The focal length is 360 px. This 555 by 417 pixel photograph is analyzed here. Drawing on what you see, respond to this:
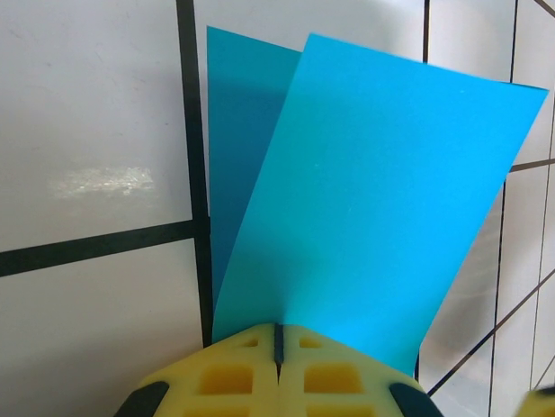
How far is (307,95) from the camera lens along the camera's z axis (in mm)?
73

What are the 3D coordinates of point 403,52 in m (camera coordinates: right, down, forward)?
(0.045, -0.055, 0.126)

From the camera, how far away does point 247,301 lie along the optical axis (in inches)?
3.38

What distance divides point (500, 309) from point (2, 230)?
0.861ft

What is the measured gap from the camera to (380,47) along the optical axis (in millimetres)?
117

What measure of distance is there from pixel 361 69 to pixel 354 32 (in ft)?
0.14

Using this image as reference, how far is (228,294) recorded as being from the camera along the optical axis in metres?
0.08

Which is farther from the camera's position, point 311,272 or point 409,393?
point 311,272

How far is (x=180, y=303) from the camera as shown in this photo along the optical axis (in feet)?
0.25

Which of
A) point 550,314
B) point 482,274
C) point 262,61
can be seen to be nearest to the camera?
point 262,61

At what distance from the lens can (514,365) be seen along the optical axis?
0.866 ft

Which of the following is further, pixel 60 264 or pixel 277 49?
pixel 277 49

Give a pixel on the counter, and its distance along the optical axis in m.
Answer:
(87, 113), 0.062 m

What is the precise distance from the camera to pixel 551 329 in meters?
0.34

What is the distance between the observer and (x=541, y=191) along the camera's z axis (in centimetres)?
26.7

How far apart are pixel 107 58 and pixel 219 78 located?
24 mm

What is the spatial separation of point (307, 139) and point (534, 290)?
296 mm

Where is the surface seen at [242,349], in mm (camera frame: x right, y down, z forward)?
(-8, 30, 76)
